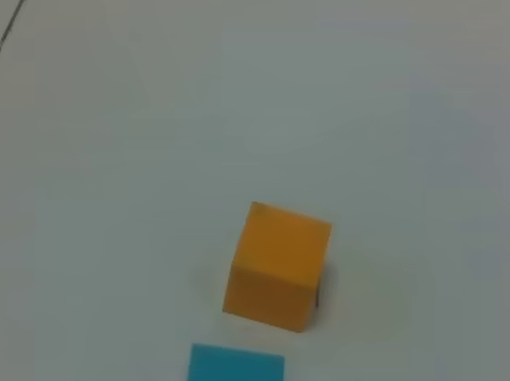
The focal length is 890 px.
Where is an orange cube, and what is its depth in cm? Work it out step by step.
Position in the image: (278, 263)
Edges: (262, 322), (293, 214)
Size in pixels = sqrt((293 - 262)^2 + (322 - 214)^2) = 112 px
Physical size ≈ 5.4 cm
Depth = focal length * physical size / size in pixels = 890 * 5.4 / 112 = 42.9 cm
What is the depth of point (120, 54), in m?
0.533
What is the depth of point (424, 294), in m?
0.452
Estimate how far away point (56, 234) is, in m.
0.444
